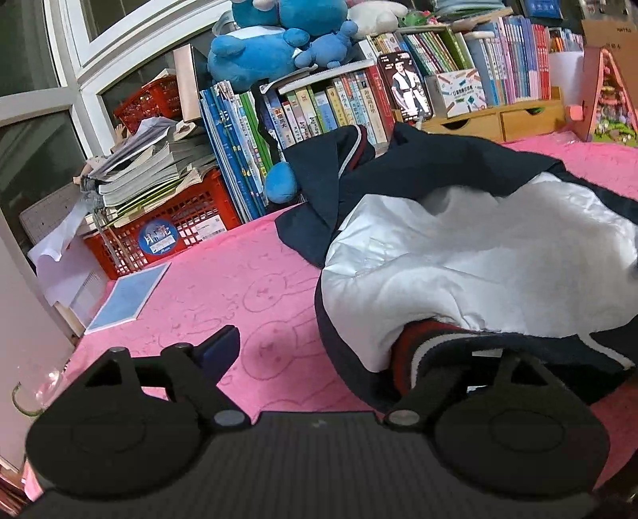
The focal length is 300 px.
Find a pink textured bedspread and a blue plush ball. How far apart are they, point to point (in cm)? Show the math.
Pink textured bedspread: at (240, 278), depth ~ 41.2 cm
Blue plush ball: at (280, 186), depth ~ 52.6 cm
Difference across the image ~ 16.2 cm
Depth difference = 52.6 - 41.2 = 11.4 cm
Total distance = sqrt(difference across the image**2 + depth difference**2) = sqrt(16.2**2 + 11.4**2) = 19.8 cm
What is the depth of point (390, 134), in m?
0.551
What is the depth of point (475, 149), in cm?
42.6
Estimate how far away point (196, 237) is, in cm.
56.8
